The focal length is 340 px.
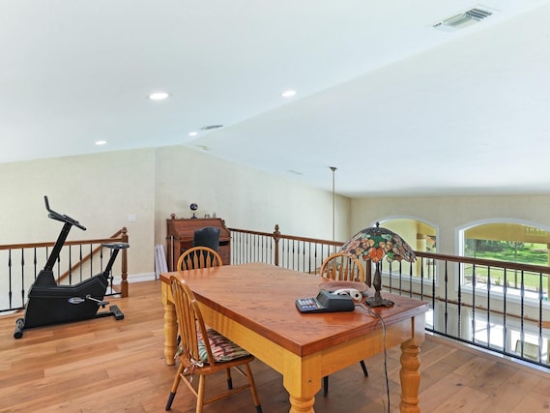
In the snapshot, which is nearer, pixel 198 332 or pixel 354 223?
pixel 198 332

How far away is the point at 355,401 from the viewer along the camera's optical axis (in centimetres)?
232

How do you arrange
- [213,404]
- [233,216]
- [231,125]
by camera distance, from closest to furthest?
[213,404] < [231,125] < [233,216]

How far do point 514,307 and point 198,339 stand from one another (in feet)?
22.6

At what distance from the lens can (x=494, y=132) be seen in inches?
151

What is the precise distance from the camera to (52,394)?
240cm

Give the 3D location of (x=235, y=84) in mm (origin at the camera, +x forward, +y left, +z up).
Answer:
(2603, 299, 922)

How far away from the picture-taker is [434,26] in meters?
2.04

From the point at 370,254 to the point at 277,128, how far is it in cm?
341

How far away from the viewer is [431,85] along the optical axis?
3136 mm

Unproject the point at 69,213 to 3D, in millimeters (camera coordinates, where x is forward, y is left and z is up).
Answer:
(5381, 3204, -105)

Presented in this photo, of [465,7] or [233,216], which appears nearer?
[465,7]

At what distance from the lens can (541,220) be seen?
6.17 metres

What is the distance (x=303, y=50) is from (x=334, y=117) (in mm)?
2130

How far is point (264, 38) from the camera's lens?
1.76 m

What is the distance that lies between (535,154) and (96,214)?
20.8ft

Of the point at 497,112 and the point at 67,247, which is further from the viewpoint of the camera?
the point at 67,247

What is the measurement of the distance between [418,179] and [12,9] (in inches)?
243

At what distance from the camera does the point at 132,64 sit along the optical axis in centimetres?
181

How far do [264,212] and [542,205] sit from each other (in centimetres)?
543

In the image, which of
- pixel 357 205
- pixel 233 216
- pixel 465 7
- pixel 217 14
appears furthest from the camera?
pixel 357 205

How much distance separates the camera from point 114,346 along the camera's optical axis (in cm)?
319

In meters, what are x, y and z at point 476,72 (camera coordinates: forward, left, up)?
(2.82, -1.66, 1.11)
